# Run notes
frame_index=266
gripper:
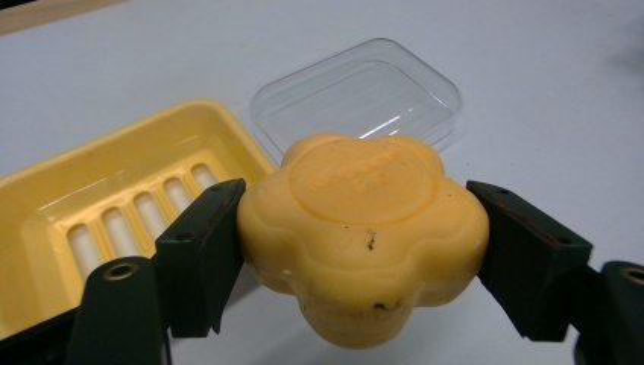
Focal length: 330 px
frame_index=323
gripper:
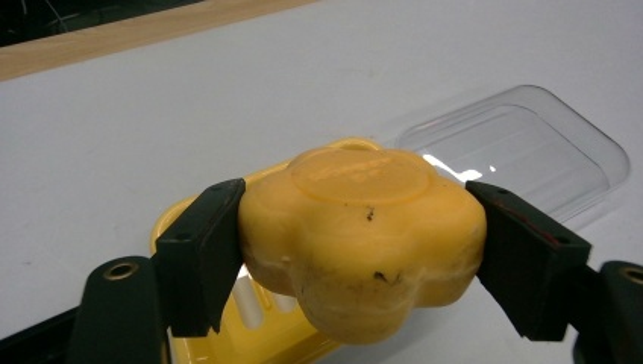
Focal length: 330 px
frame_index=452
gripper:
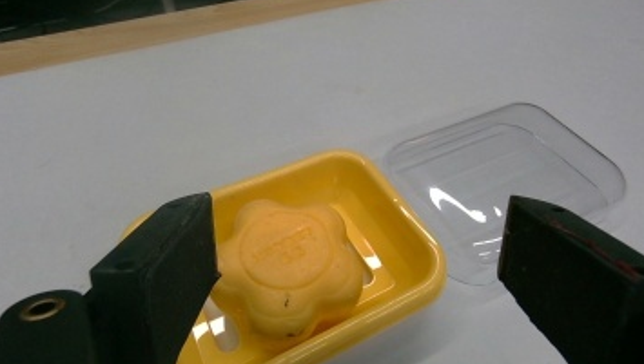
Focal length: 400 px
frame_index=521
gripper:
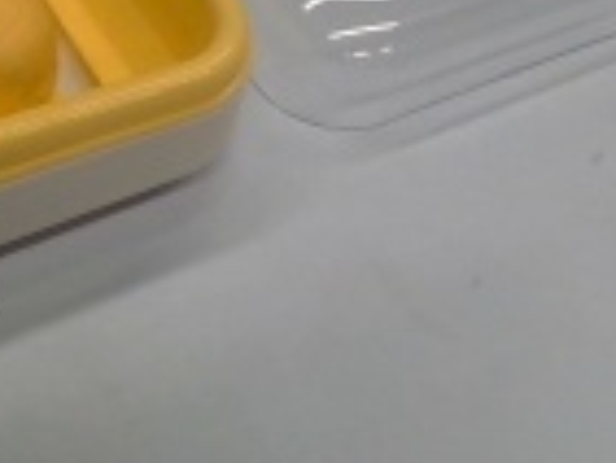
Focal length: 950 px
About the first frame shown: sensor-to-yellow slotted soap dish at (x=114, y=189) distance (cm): 18
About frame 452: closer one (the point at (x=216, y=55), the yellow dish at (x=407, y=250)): yellow dish at (x=407, y=250)
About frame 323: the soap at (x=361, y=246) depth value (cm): 7
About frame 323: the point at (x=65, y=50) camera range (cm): 30
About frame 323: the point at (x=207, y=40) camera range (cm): 29
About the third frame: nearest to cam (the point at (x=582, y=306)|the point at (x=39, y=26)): point at (x=582, y=306)
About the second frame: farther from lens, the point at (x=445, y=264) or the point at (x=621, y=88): point at (x=621, y=88)
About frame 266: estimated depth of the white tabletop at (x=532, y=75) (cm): 27
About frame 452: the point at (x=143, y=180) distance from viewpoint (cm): 24
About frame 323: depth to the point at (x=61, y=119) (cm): 24
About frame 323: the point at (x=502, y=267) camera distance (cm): 8
